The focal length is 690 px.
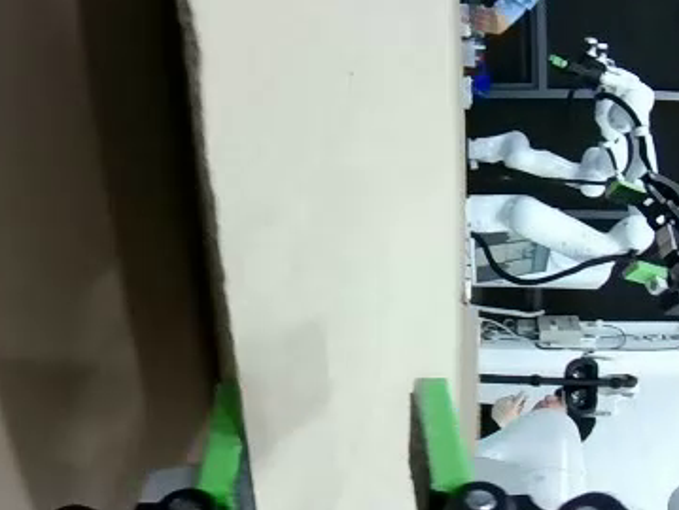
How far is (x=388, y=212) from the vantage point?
0.174 metres

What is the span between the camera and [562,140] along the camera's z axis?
183.26 inches

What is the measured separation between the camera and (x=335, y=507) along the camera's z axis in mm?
164

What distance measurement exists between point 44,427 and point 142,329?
0.197ft

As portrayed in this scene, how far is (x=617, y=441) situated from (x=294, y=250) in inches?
185.86

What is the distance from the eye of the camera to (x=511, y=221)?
2.010 m

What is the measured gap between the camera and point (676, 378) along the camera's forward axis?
4.716 meters

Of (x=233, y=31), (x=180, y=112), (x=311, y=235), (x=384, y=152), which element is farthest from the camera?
(x=180, y=112)

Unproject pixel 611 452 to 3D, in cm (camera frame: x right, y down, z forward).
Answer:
(181.4, 131.3, 420.0)

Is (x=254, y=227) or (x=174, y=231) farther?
(x=174, y=231)

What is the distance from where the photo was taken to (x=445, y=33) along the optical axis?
19.8 cm

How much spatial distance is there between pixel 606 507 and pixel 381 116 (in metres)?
0.104

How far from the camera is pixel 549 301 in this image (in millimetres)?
5312

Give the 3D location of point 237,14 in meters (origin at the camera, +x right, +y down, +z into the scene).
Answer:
(-0.018, -0.043, 0.116)

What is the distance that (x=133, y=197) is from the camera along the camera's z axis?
0.709 ft

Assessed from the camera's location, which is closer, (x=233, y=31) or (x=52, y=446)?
(x=233, y=31)

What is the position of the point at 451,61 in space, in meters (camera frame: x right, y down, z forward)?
(0.034, -0.059, 0.202)

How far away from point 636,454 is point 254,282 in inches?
183.11

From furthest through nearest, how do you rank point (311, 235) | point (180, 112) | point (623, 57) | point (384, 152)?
point (623, 57) → point (180, 112) → point (384, 152) → point (311, 235)

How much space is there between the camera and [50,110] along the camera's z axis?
171mm

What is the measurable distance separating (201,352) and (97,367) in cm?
7.5

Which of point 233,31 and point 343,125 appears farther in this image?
point 343,125

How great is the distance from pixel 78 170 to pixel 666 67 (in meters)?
4.849
